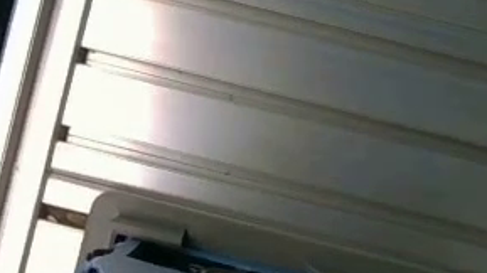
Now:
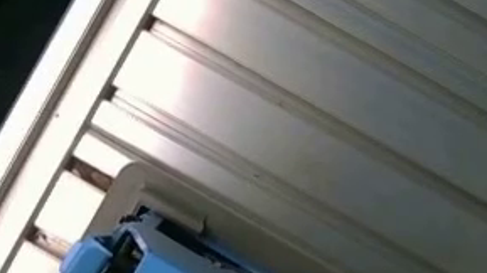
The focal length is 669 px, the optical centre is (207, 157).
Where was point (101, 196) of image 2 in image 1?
[81, 234]
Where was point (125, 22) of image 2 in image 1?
[59, 60]
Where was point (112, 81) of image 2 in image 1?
[61, 121]
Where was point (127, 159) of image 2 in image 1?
[96, 192]
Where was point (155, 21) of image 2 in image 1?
[87, 51]
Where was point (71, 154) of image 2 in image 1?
[41, 202]
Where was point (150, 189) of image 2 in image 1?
[124, 216]
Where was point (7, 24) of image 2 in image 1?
out of view
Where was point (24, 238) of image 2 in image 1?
out of view
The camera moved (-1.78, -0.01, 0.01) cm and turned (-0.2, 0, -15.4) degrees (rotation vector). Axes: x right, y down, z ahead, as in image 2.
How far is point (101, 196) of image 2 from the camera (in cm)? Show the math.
Same point in image 1: (81, 234)
Lens distortion: small
With the camera's turn undone = (81, 234) rotated by (0.2, 0, 15.4) degrees = (65, 195)
Disparity in x = 65 - 101 = -36 px
Pixels from centre = 65 - 207 = -142 px
Depth = (focal length × move right - pixels from centre × move ahead) / disparity = (669 × (-1.78) - (-142) × 0.01) / (-36) = (-1190.82 - (-1.42)) / (-36) = -1189.4 / (-36) = 33.0 cm
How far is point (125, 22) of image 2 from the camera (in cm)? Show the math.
Same point in image 1: (59, 60)
Lens distortion: small
With the camera's turn undone = (59, 60) rotated by (0.2, 0, 15.4) degrees = (90, 22)
Disparity in x = 90 - 125 = -35 px
Pixels from centre = 90 - 207 = -117 px
Depth = (focal length × move right - pixels from centre × move ahead) / disparity = (669 × (-1.78) - (-117) × 0.01) / (-35) = (-1190.82 - (-1.17)) / (-35) = -1189.65 / (-35) = 34.0 cm
